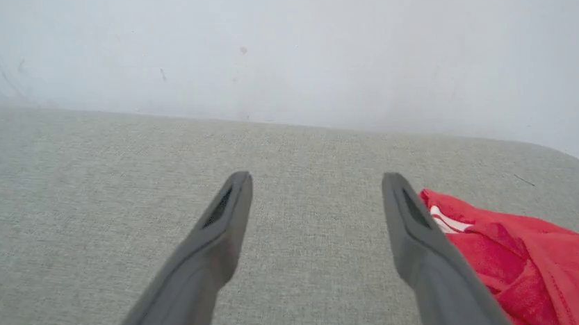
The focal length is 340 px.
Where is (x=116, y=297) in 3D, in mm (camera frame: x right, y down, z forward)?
(-104, 81, 219)

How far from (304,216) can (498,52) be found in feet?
1.195

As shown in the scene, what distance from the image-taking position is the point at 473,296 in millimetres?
65

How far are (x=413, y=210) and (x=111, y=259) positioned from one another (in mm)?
218

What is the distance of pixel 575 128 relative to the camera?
0.482m

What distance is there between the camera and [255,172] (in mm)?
318

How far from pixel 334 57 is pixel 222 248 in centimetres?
42.2

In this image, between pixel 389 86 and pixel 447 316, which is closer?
pixel 447 316

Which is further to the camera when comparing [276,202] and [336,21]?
[336,21]

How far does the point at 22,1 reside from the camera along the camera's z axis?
472 mm

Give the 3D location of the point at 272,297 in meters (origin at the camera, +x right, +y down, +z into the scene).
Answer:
(-0.011, 0.083, 0.219)

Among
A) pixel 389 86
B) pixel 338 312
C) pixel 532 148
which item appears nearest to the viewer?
pixel 338 312

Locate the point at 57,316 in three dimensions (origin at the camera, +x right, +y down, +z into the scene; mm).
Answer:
(-133, 88, 209)

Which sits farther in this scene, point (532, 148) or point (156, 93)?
point (156, 93)

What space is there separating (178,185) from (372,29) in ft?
1.016

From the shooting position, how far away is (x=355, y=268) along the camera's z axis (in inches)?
9.26

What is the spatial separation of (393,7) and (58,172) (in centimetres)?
40.2

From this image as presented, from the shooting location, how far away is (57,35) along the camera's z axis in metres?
0.497

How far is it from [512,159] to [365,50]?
0.746 feet

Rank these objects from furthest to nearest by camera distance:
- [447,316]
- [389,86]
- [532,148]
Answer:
[389,86] > [532,148] > [447,316]

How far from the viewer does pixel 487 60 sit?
43.8 centimetres

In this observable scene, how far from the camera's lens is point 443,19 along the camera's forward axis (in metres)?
0.413

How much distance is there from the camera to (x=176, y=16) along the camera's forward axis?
18.01 inches
